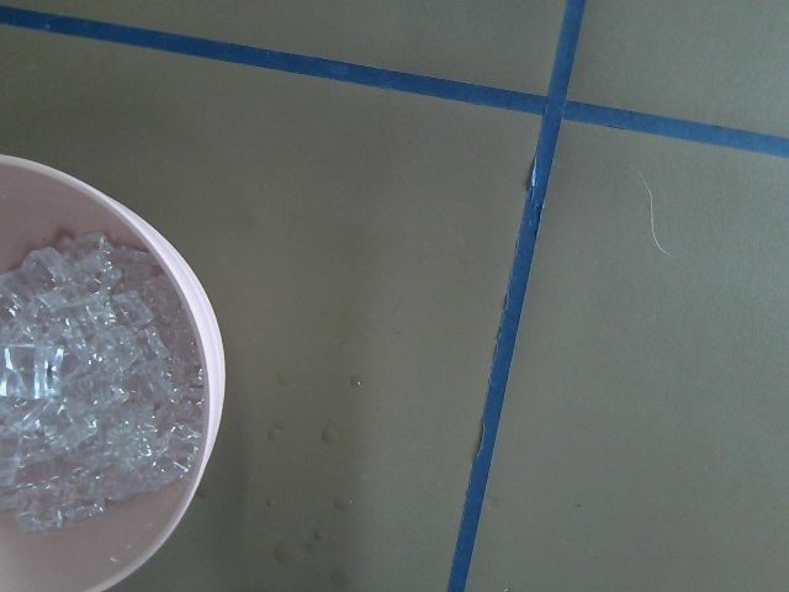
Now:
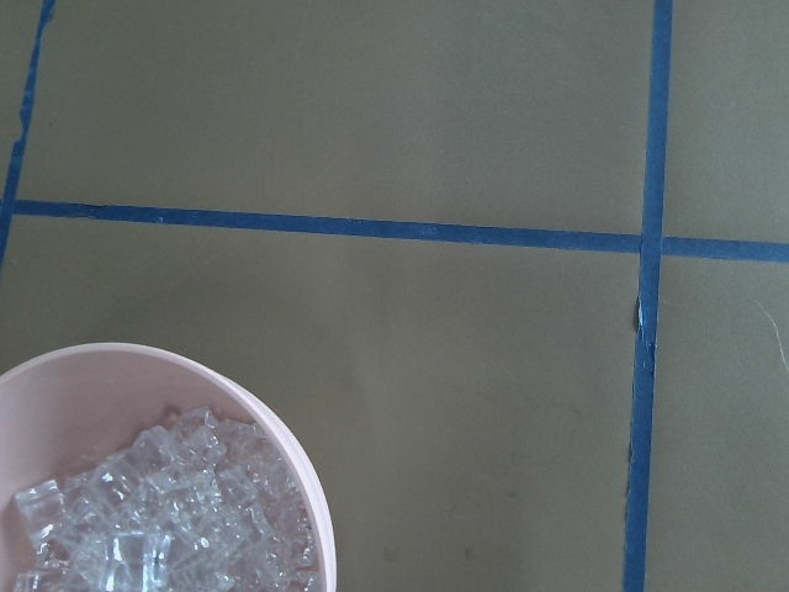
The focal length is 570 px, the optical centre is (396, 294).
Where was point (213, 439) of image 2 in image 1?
[108, 264]
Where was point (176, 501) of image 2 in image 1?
[68, 318]
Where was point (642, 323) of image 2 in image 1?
[534, 184]
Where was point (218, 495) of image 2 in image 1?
[112, 316]
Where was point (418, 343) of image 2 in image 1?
[320, 186]
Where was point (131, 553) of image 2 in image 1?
[22, 363]
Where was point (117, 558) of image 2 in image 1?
[9, 366]
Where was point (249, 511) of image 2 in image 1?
[144, 332]
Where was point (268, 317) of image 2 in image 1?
[167, 147]
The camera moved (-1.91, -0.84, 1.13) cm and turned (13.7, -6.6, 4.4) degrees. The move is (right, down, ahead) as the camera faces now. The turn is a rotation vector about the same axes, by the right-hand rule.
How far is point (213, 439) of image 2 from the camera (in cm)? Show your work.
Match in image 1: (108, 264)
Lens distortion: small
Without the rotation = (108, 264) rotated by (-13.7, 6.6, -4.4) degrees = (185, 419)
Disparity in x = 185 - 213 = -28 px
Pixels from centre = 185 - 396 = -211 px
Depth = (focal length × move right - pixels from centre × move ahead) / disparity = (570 × (-1.91) - (-211) × 1.13) / (-28) = (-1088.7 - (-238.43)) / (-28) = -850.27 / (-28) = 30.4 cm
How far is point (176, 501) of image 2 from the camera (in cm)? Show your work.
Match in image 1: (68, 318)
Lens distortion: small
Without the rotation = (68, 318) rotated by (-13.7, 6.6, -4.4) degrees = (146, 476)
Disparity in x = 146 - 176 = -30 px
Pixels from centre = 146 - 396 = -250 px
Depth = (focal length × move right - pixels from centre × move ahead) / disparity = (570 × (-1.91) - (-250) × 1.13) / (-30) = (-1088.7 - (-282.5)) / (-30) = -806.2 / (-30) = 26.9 cm
